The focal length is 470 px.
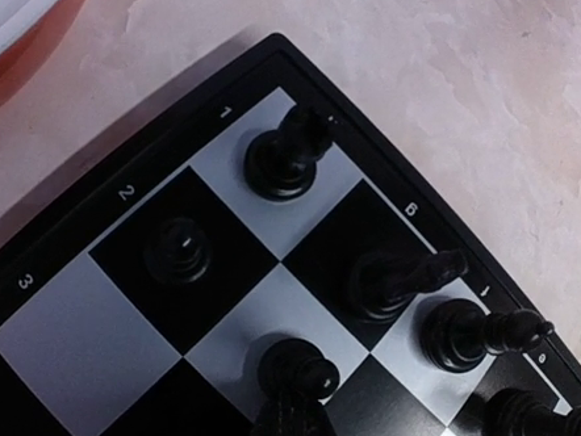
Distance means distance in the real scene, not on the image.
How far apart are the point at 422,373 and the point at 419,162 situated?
68mm

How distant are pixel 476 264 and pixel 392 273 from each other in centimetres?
3.8

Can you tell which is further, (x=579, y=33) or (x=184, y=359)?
(x=579, y=33)

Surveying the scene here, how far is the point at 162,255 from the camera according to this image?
9.7 centimetres

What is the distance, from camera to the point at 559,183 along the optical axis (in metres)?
0.163

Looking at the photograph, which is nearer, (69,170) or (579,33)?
(69,170)

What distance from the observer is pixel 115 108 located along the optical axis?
0.123m

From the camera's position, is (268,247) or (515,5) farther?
(515,5)

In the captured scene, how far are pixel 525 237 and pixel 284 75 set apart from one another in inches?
4.00

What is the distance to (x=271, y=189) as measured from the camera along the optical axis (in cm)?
10.9

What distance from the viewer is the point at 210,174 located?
0.109 metres

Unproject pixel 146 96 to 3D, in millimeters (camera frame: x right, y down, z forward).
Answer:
(-42, -35, 126)

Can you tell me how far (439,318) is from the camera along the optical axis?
0.363 ft

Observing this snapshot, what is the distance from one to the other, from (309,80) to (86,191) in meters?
0.065

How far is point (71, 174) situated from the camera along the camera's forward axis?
4.56 inches

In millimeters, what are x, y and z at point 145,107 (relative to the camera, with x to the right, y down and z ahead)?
(-41, -31, 125)

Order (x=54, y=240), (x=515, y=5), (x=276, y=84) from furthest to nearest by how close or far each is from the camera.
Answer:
(x=515, y=5) → (x=276, y=84) → (x=54, y=240)

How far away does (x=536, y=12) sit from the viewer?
187 mm

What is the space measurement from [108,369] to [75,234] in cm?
3.1

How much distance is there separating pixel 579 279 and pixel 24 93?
0.664ft

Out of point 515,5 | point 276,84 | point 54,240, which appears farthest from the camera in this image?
point 515,5

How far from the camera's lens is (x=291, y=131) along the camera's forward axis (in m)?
0.098

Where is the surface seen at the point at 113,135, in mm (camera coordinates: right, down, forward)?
(-49, -22, 121)
